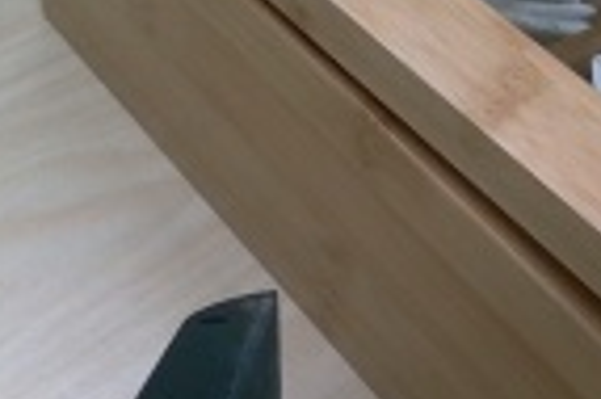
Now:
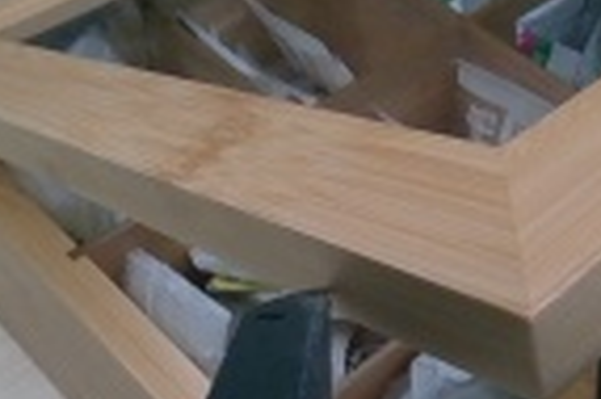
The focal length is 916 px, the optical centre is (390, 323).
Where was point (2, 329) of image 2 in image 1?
[89, 71]
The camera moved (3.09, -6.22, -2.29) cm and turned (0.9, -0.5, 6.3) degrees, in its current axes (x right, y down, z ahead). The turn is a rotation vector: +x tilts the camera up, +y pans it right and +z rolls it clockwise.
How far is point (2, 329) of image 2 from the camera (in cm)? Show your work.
Same point in image 1: (89, 71)
Lens distortion: small
Corrected for the turn = (89, 71) rotated by (-0.9, 0.5, -6.3) degrees = (74, 121)
Disparity in y = 121 - 329 = -208 px
Pixels from centre = 121 - 323 = -202 px
Depth = (focal length * move down - pixels from centre * move ahead) / disparity = (916 * (-6.22) - (-202) * (-2.29)) / (-208) = (-5697.52 - 462.58) / (-208) = -6160.1 / (-208) = 29.6 cm
